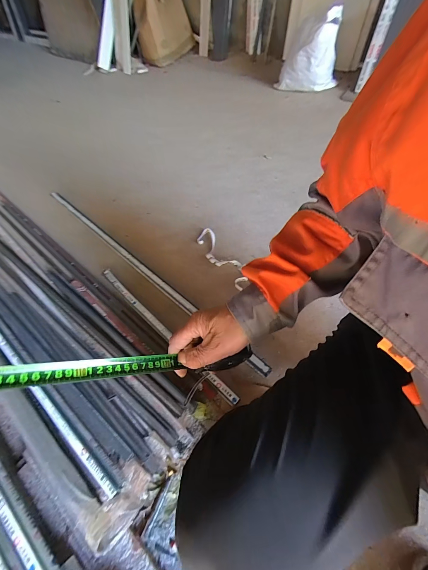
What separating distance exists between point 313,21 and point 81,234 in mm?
1963

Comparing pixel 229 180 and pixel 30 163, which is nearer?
pixel 229 180

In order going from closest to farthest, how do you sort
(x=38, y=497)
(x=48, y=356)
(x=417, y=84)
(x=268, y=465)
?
(x=417, y=84) < (x=268, y=465) < (x=38, y=497) < (x=48, y=356)

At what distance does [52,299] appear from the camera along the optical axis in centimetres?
90.9

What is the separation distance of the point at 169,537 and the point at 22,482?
1.176 ft

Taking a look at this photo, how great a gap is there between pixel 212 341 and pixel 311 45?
214.2 cm

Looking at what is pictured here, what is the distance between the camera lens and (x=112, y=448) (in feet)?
2.048

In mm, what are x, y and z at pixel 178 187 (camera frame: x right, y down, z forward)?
(-175, -476, 1266)

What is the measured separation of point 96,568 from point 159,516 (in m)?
0.132

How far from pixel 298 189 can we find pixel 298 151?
0.297 m

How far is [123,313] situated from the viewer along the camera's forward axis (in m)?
0.847

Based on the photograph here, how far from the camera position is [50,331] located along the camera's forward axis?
82.2 centimetres

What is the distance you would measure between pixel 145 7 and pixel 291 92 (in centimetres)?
132.9

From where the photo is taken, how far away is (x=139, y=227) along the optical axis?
109.3cm

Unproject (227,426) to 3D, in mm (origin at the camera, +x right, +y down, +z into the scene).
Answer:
(14, 150, 275)

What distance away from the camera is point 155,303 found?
34.19 inches

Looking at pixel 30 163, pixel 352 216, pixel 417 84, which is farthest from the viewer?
pixel 30 163

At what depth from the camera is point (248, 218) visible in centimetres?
111.8

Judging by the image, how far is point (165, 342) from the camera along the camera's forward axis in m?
0.784

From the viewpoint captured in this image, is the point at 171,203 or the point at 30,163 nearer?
the point at 171,203

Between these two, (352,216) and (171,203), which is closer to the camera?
(352,216)

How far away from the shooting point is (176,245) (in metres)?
1.053

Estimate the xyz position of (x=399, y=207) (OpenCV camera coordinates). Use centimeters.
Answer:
(12.0, -5.1, 16.8)
